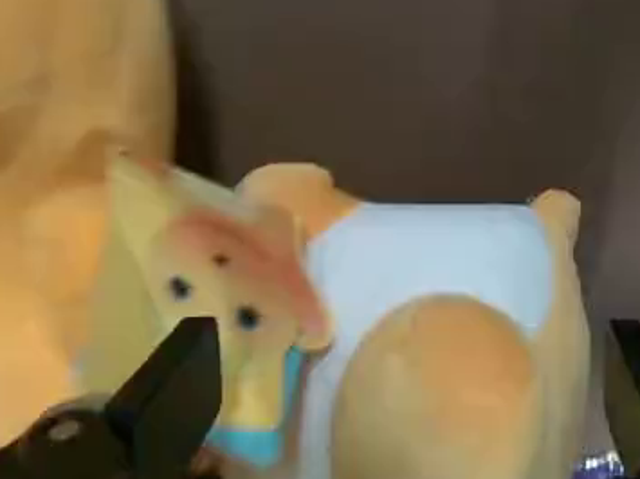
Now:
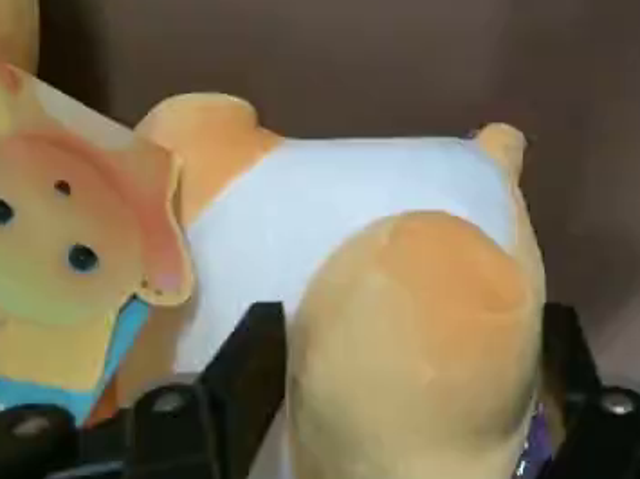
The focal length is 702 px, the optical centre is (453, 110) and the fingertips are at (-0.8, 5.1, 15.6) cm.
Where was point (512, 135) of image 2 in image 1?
[567, 200]
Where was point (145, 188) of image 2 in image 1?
[280, 250]
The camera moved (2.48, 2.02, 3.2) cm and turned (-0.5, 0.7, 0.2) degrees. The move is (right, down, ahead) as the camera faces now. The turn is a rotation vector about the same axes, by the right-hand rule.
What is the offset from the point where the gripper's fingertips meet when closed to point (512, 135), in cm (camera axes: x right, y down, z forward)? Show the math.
Match in image 1: (567, 200)
Lens distortion: small
Without the rotation = (567, 200) rotated by (0.5, -0.7, -0.2) degrees = (558, 193)
Shift in y = 193 - 135 = 58 px
Pixels from centre = 193 - 110 = 83 px
Depth = (focal length * move down - pixels from centre * move ahead) / shift = (702 * 2.02 - 83 * 3.2) / 58 = (1418.04 - 265.6) / 58 = 1152.44 / 58 = 19.9 cm
Right of the camera = (x - centre x) * depth / focal length = (512 - 453) * 19.9 / 702 = 1.7 cm
Down from the camera = (y - centre y) * depth / focal length = (135 - 110) * 19.9 / 702 = 0.7 cm
From the fingertips = (right, down, depth) - fingertips = (1.7, 0.7, 19.9) - (-0.8, 5.1, 15.6) = (2.5, -4.4, 4.3) cm
Is that point where the fingertips would close? no
